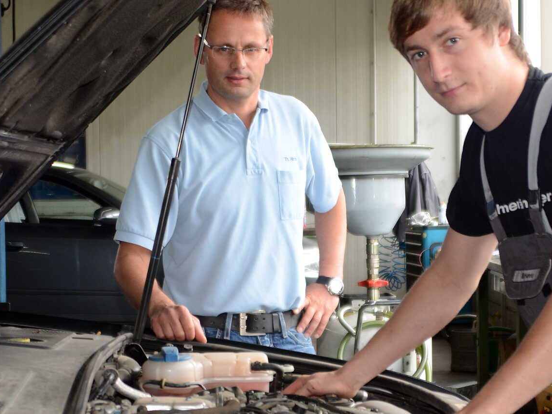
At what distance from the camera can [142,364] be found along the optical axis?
4.51 ft

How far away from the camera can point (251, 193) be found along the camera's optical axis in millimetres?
1832

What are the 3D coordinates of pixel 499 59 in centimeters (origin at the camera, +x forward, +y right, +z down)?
(121, 42, -28)

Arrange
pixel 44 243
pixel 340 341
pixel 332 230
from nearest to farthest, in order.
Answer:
pixel 332 230, pixel 340 341, pixel 44 243

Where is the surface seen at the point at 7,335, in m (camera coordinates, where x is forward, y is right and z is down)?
(1.48, -0.62, 0.30)

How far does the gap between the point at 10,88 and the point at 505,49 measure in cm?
90

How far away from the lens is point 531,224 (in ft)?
4.25

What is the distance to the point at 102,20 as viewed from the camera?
1101 millimetres

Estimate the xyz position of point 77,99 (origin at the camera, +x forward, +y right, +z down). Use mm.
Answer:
(1321, -410, -223)

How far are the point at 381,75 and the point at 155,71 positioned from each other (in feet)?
9.31

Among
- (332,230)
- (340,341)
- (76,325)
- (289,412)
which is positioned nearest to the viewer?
(289,412)

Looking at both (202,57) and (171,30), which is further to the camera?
(202,57)

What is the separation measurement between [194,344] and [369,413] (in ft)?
1.70

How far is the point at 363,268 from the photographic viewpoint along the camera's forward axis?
7971 millimetres

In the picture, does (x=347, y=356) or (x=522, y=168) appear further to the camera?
(x=347, y=356)

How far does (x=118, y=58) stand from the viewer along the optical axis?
1.33 metres

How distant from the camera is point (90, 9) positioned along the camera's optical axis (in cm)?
102

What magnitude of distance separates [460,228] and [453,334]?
12.1ft

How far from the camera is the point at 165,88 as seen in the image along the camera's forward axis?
320 inches

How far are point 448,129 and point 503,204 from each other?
6440 mm

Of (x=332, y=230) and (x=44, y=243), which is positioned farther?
(x=44, y=243)

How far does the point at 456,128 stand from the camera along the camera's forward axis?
745 cm

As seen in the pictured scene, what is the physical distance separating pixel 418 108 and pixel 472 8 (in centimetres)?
672
